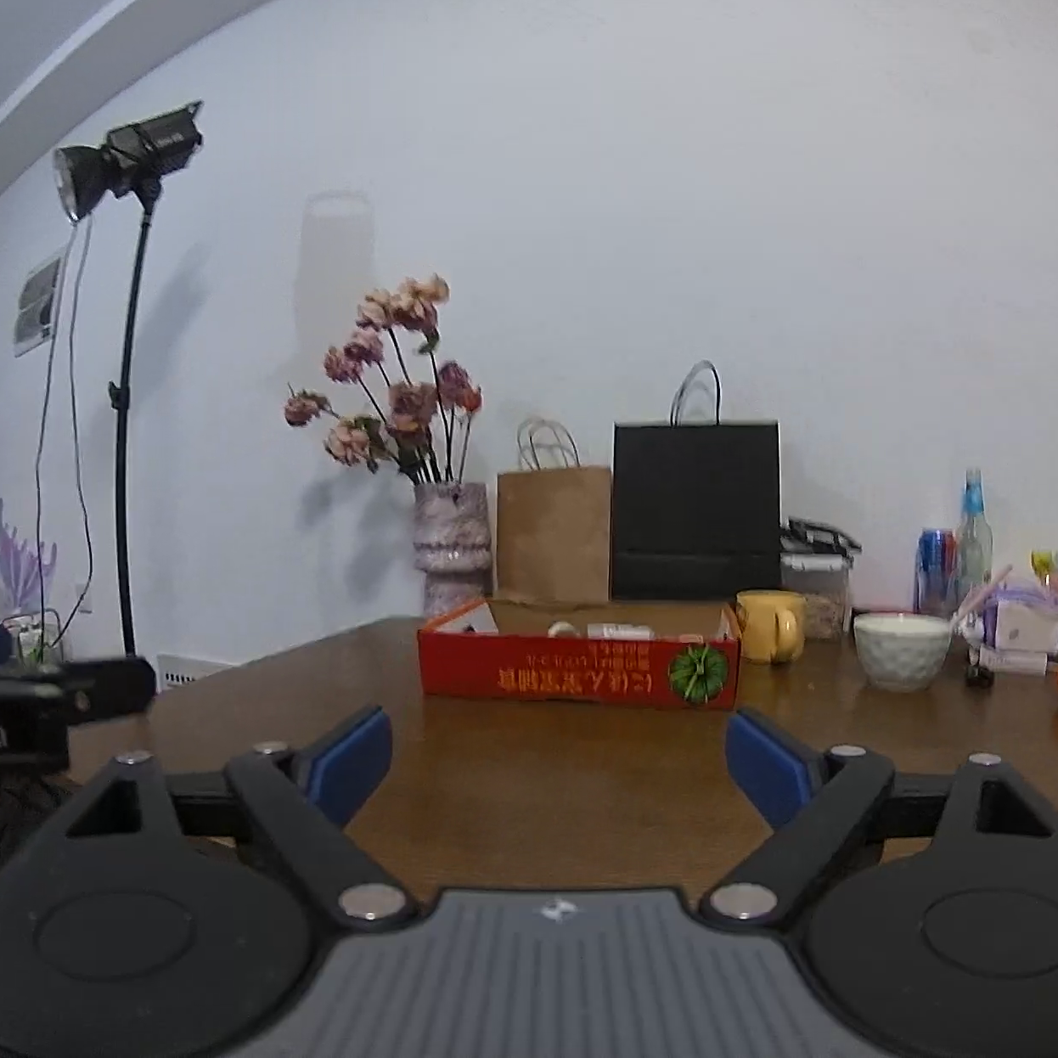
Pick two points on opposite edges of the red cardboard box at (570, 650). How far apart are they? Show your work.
True span ≈ 32.4 cm
Edges: (418, 645), (738, 657)
Apparent span = √((738 - 418)² + (657 - 645)²) = 320 px
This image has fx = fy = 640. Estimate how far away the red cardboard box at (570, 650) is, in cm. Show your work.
Depth = focal length · true span / apparent span = 640 · 32.4 / 320 = 64.8 cm
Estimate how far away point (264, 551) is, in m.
1.28
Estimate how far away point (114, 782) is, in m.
0.07
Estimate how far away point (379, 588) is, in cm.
120.8
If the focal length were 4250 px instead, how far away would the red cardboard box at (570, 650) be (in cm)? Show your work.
Depth = focal length · true span / apparent span = 4250 · 32.4 / 320 = 430.3 cm
